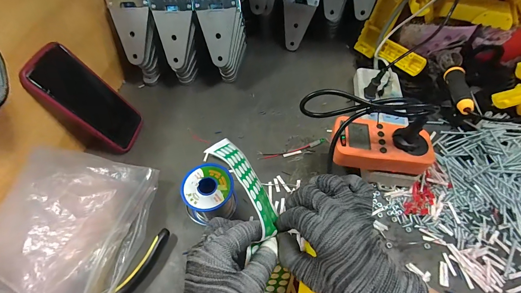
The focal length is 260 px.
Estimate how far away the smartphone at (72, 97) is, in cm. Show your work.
Edges: (31, 57), (132, 146)
Physical size across the view ≈ 20.1 cm
Size in pixels = √((132 − 31)² + (146 − 57)²) = 135 px
Distance = focal length × physical size ÷ size in pixels = 260 × 20.1 ÷ 135 = 38.7 cm
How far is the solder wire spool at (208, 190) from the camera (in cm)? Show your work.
Edges: (204, 163), (204, 226)
Physical size across the view ≈ 8.6 cm
Size in pixels = 226 − 163 = 63 px
Distance = focal length × physical size ÷ size in pixels = 260 × 8.6 ÷ 63 = 35.5 cm
